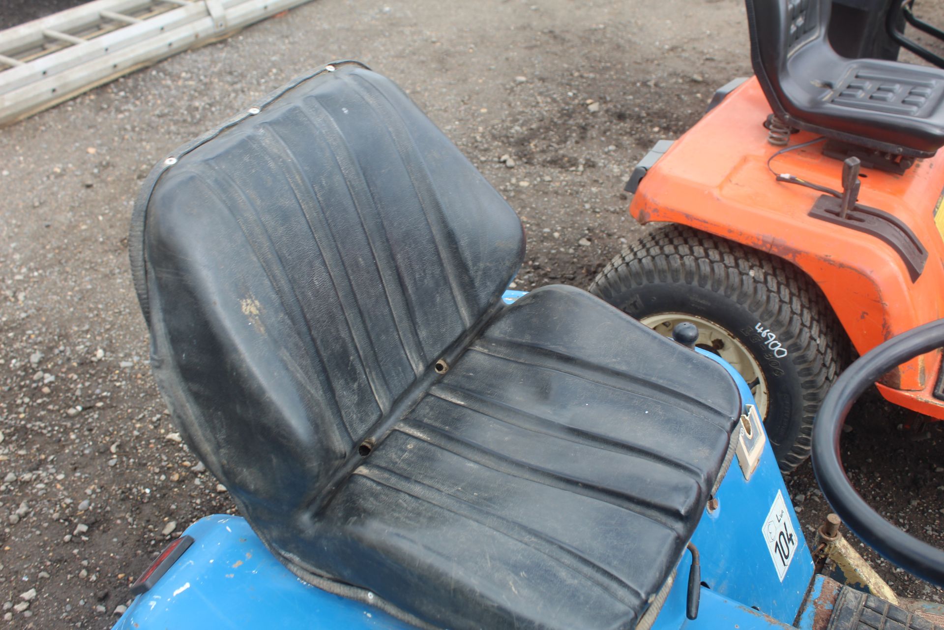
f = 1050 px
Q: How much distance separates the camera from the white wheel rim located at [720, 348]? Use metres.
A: Close to 1.585 m.
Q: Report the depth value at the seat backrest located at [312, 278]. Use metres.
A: That's 1.169 m.
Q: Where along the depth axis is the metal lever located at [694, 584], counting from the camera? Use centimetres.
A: Roughly 113.4 cm from the viewpoint.
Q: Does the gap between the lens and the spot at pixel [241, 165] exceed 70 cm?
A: yes
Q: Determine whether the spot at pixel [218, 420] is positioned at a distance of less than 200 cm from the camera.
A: yes
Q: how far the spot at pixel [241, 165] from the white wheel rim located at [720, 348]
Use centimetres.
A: About 80.2 cm apart.
